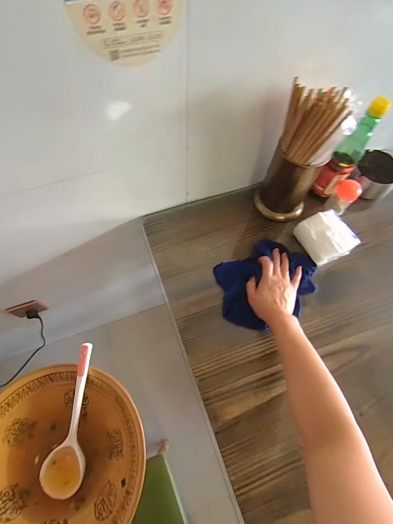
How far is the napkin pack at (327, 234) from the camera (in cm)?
57.4
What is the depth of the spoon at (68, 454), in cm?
32.3
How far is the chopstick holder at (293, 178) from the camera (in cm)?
57.6
